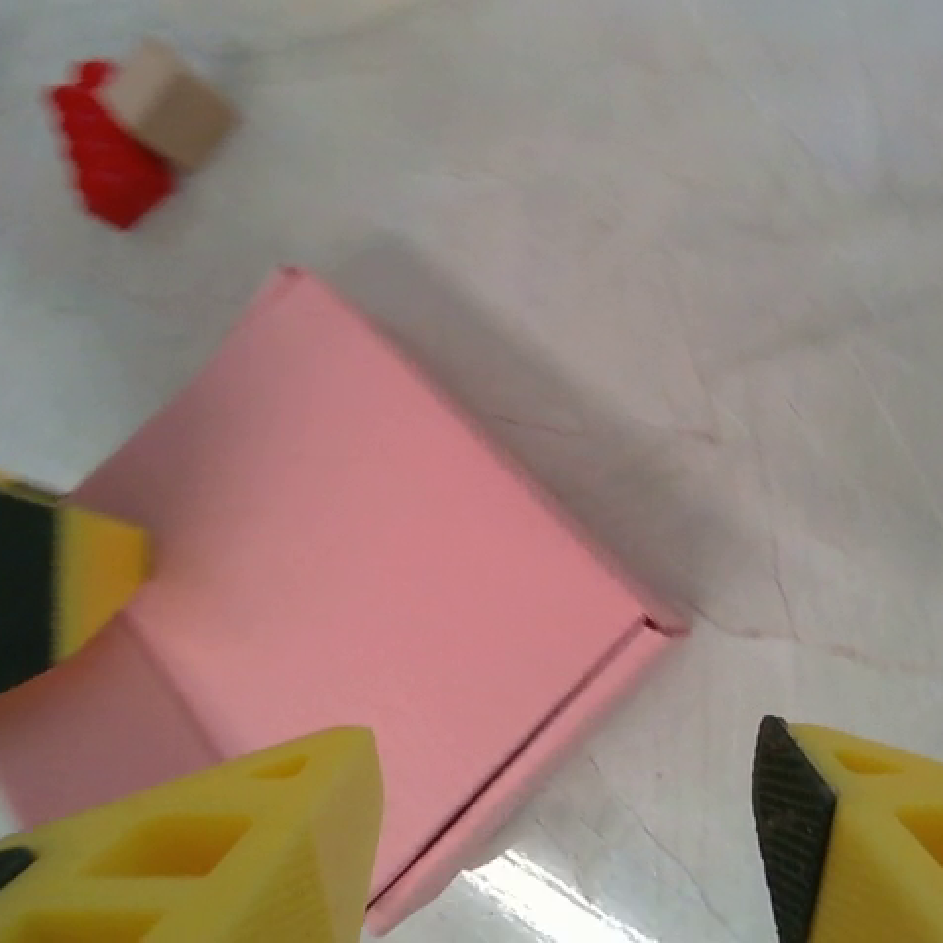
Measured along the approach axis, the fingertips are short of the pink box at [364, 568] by 3.7 in.
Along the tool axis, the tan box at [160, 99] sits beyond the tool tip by 9.7 in.
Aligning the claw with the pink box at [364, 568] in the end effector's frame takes 2.0 in left and 1.3 in down.
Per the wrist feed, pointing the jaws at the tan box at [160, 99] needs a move up.
